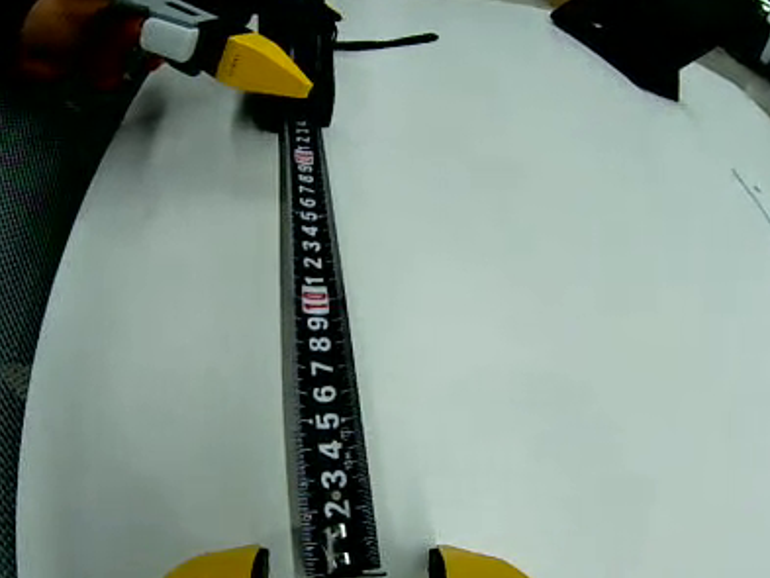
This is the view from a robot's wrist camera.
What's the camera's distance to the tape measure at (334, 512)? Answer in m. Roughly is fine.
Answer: about 0.11 m
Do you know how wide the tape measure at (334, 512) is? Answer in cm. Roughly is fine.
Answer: about 2 cm
